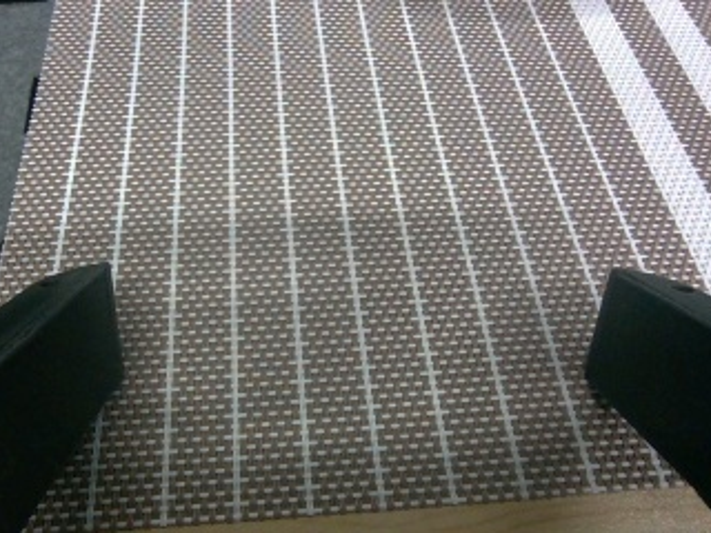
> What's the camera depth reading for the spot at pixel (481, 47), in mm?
139 mm from the camera.
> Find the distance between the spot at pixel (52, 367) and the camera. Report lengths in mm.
It's roughly 63 mm from the lens.
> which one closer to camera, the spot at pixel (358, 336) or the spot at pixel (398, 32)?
The spot at pixel (358, 336), by the look of it.
